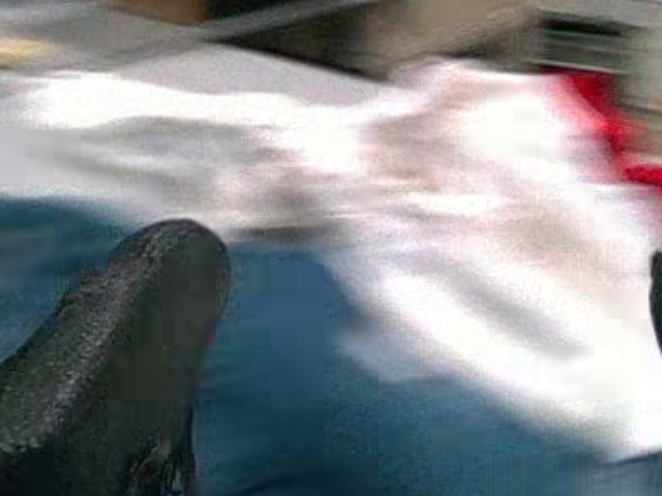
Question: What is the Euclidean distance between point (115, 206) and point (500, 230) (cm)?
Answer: 22.8 centimetres

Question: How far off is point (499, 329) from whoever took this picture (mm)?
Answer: 288 millimetres

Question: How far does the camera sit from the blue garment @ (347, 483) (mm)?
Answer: 193 millimetres

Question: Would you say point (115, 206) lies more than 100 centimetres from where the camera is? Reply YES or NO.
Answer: NO

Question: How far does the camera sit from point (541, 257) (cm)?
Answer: 31.7 centimetres

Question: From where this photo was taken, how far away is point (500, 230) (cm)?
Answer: 32.6 centimetres

